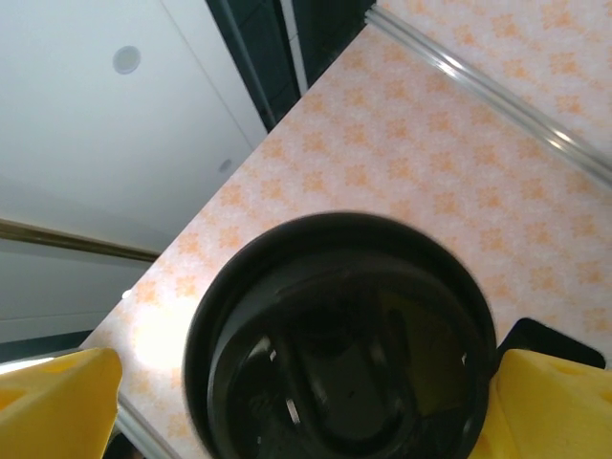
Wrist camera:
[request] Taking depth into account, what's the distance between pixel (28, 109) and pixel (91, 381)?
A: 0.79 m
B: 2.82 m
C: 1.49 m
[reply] C
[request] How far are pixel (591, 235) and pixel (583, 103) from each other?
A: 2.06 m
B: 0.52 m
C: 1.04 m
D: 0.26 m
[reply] D
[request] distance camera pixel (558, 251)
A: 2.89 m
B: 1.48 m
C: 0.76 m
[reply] C
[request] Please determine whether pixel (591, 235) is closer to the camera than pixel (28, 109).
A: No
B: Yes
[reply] B
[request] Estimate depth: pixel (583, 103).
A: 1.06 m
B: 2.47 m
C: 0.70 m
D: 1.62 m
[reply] C
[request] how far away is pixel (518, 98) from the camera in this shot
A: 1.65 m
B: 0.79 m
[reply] B
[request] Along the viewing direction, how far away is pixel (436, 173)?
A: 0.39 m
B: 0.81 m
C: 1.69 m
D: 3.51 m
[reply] B
